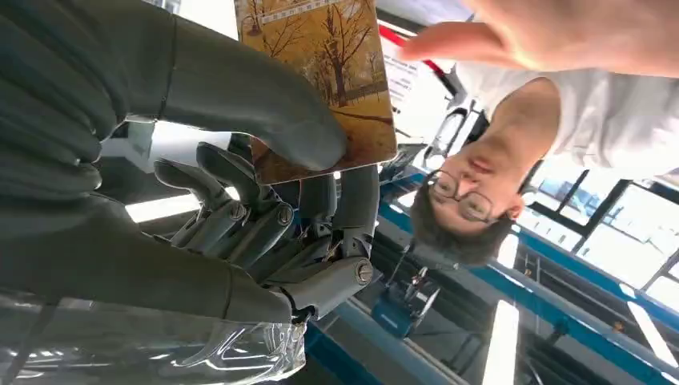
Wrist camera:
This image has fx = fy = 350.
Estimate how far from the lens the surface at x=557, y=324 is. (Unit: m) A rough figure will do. Depth: 3.9 meters.
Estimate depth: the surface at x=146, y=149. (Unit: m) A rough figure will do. It's roughly 3.1 meters from the lens.
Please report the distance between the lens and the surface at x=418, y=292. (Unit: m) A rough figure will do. 2.0 meters or so.
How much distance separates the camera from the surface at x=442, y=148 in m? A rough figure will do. Estimated at 1.8 meters.
